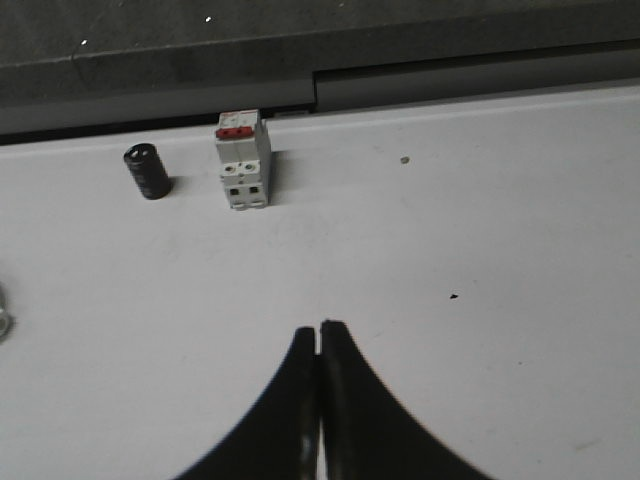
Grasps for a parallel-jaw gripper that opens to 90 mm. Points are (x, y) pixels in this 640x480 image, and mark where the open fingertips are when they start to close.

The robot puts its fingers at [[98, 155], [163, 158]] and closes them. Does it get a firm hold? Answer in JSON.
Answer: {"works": false, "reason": "slips"}

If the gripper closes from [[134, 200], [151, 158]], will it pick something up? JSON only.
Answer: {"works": true}

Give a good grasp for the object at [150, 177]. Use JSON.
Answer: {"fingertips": [[124, 188], [177, 167]]}

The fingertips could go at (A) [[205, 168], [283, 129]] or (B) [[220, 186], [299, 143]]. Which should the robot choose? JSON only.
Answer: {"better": "A", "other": "slips"}

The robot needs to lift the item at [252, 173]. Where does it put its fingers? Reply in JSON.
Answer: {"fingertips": [[213, 150], [274, 145]]}

